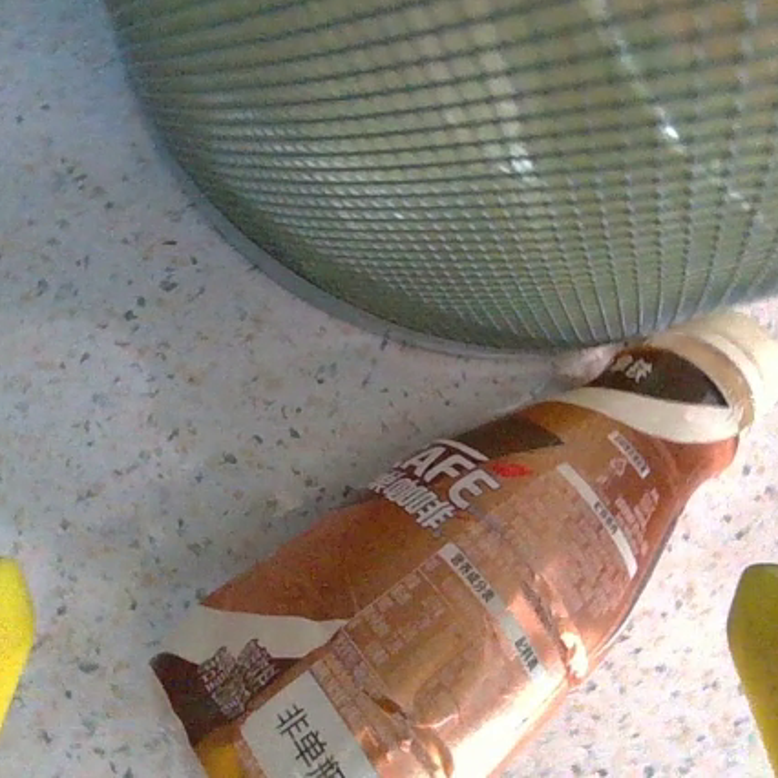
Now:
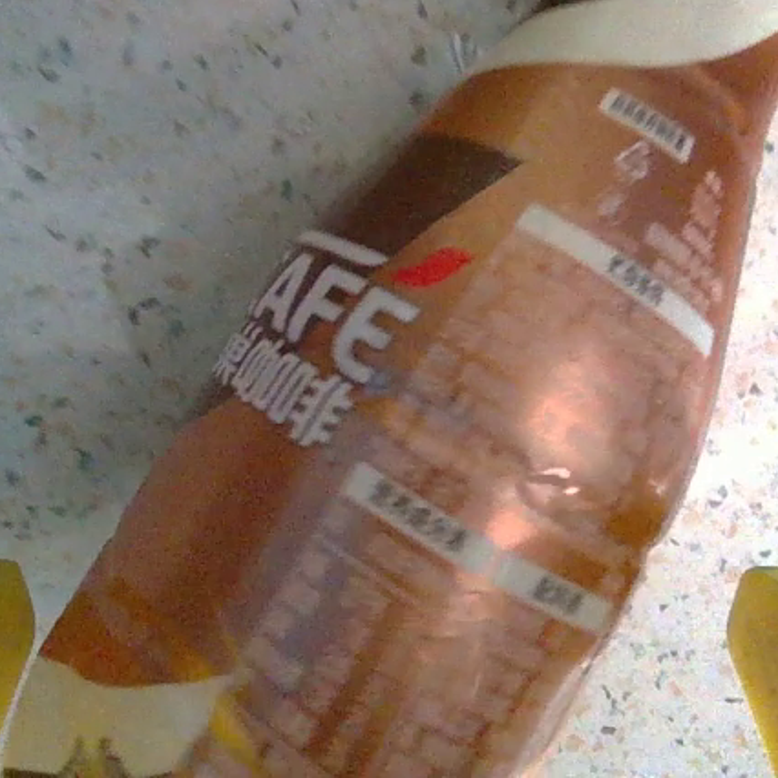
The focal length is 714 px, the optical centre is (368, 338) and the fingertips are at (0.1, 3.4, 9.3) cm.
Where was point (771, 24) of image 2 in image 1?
[701, 437]
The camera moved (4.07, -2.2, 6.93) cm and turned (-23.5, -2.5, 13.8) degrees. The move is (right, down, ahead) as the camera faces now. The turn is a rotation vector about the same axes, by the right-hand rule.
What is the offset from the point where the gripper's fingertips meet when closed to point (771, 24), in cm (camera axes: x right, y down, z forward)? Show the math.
Same point in image 1: (701, 437)
Lens distortion: too large to triangulate
Depth ≈ 7.9 cm
Right of the camera = (x - centre x) · depth / focal length = (771 - 368) · 7.9 / 714 = 4.5 cm
Down from the camera = (y - centre y) · depth / focal length = (24 - 338) · 7.9 / 714 = -3.5 cm
Offset = (right, down, depth) - fingertips = (4.5, -3.5, 7.9) - (0.1, 3.4, 9.3) = (4.4, -6.9, -1.4) cm
If I closed now, would that point be between the fingertips? no
